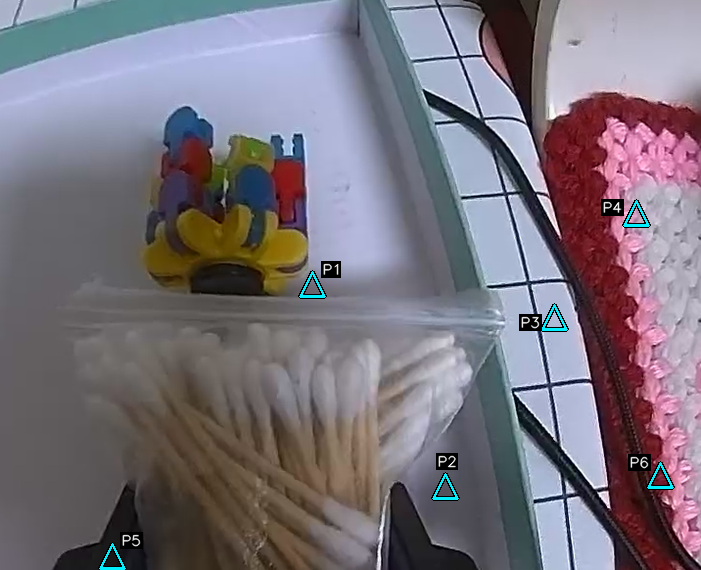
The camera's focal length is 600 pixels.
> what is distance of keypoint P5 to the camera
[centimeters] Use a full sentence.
In this image, the depth of keypoint P5 is roughly 8.3 cm.
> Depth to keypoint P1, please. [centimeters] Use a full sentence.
The distance between the lens and keypoint P1 is 15.3 cm.
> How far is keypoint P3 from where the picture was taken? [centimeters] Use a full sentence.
From the lens, keypoint P3 is about 15.8 cm away.
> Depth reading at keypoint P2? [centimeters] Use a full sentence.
From the viewpoint of this photo, keypoint P2 is 13.2 cm away.
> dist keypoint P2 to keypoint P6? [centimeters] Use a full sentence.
The Euclidean distance from keypoint P2 to keypoint P6 measures 6.6 cm.
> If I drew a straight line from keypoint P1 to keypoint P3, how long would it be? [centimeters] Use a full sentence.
The segment joining keypoint P1 and keypoint P3 has a length of 6.6 cm.
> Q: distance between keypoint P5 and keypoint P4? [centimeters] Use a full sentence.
The real-world distance between keypoint P5 and keypoint P4 is approximately 17.4 cm.
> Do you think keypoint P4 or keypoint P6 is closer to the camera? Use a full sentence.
Keypoint P4 and keypoint P6 differ in depth, and the closer of them is keypoint P6.
